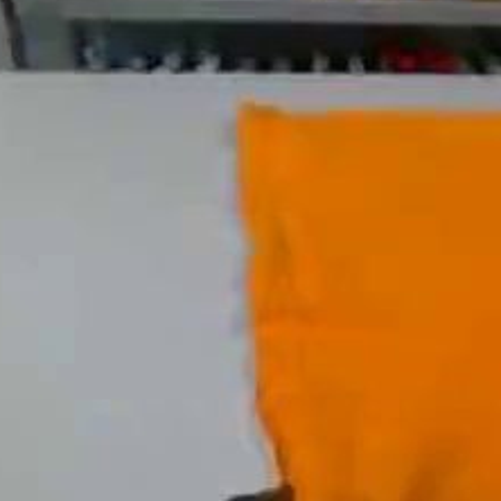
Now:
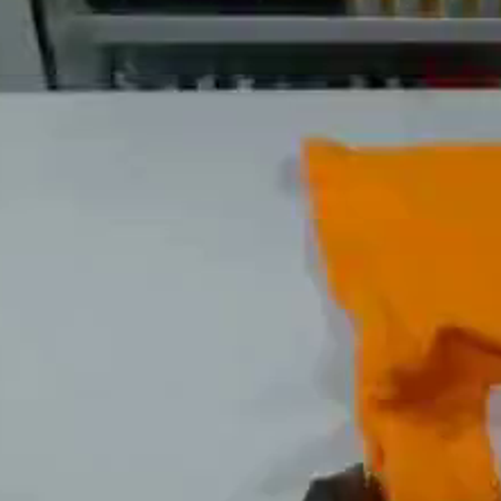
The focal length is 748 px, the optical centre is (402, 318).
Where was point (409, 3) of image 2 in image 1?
out of view
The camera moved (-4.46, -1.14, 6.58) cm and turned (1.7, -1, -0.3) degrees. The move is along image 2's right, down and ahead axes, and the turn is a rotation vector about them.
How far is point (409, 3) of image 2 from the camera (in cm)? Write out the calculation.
Match in image 1: out of view, so can't triangulate
Depth ≈ 131.0 cm
